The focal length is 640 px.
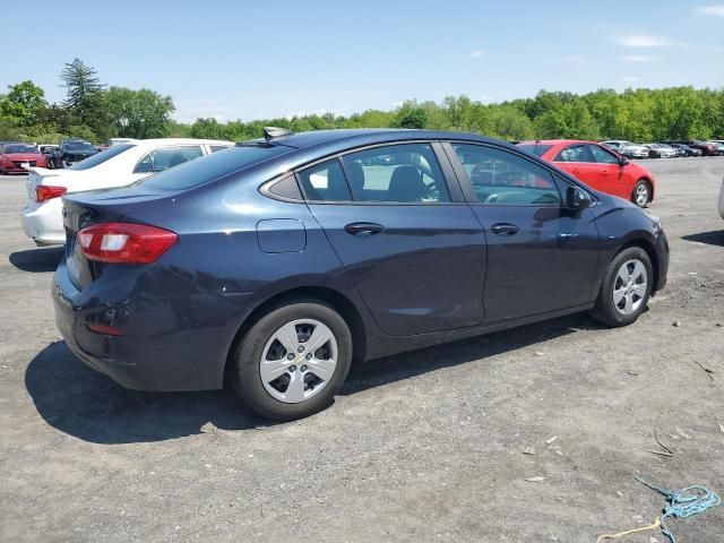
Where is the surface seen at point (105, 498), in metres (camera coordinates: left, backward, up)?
(1.18, -2.96, -1.05)

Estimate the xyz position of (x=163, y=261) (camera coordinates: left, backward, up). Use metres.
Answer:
(1.01, -3.28, 0.05)

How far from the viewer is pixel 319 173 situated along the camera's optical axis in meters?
3.83

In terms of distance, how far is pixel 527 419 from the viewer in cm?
375

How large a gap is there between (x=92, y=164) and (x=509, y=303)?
234 inches

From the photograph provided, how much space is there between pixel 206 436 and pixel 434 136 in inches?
95.3

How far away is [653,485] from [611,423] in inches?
26.1

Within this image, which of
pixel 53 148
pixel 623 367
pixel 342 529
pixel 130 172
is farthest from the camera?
pixel 53 148

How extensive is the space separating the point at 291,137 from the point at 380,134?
1.98 feet

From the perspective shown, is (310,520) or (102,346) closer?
(310,520)

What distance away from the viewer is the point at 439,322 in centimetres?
420

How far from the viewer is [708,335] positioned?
5.24 m

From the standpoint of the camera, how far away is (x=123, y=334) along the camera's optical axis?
10.8ft

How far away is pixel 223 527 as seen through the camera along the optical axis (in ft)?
8.95

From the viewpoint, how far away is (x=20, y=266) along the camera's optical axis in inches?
318

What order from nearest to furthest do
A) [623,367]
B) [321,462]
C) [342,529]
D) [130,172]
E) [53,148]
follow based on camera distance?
[342,529]
[321,462]
[623,367]
[130,172]
[53,148]

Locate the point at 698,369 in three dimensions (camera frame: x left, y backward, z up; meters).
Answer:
(-2.36, -4.50, -0.69)

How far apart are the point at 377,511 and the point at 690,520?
1.35m

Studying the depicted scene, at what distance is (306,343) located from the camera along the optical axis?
12.1 ft

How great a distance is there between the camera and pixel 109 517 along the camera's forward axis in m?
2.80

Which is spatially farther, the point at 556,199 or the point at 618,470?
the point at 556,199

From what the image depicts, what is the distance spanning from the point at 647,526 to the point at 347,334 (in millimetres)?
1830
